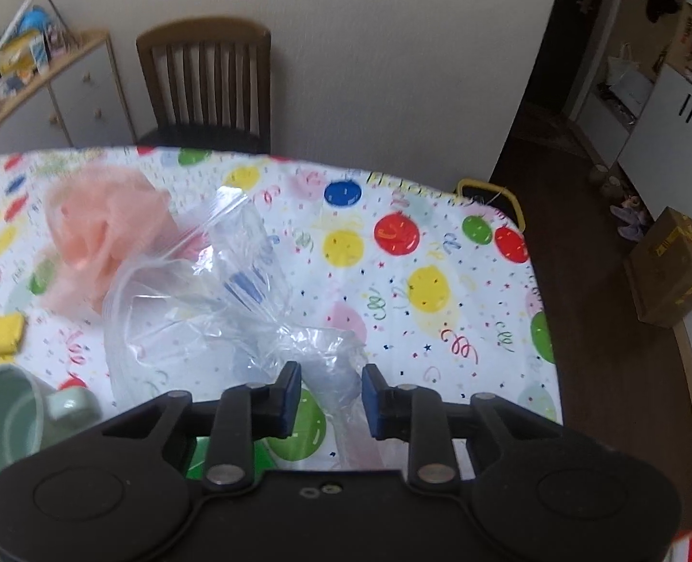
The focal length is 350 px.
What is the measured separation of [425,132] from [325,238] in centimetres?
86.8

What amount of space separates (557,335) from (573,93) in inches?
83.11

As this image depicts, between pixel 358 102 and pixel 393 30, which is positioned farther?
pixel 358 102

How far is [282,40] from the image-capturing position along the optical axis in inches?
32.08

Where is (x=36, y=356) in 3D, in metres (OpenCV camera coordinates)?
(-0.275, 0.066, 0.226)

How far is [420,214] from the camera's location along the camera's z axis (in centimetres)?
35.2

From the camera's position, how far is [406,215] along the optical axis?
1.144ft

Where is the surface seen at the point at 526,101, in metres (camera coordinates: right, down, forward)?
(1.394, -1.376, 2.248)

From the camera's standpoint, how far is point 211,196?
0.340 metres

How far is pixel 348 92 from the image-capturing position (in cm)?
94.4

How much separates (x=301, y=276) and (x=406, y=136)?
35.74 inches

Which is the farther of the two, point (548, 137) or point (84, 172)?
point (548, 137)

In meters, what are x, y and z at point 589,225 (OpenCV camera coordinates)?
(1.274, -0.292, 1.549)

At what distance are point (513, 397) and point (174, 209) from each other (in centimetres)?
35.8

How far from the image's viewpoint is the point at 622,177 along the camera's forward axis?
169.9cm

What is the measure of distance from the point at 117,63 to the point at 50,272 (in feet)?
3.225

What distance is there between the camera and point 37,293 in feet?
0.855

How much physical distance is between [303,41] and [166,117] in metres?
0.511

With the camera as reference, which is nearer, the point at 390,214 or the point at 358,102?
the point at 390,214

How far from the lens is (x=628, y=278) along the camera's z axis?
1.337 metres

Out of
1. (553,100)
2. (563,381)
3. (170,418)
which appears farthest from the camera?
(553,100)

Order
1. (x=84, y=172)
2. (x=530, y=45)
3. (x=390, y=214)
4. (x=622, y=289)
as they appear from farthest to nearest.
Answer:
(x=622, y=289) > (x=530, y=45) > (x=390, y=214) > (x=84, y=172)

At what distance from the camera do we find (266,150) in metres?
1.002
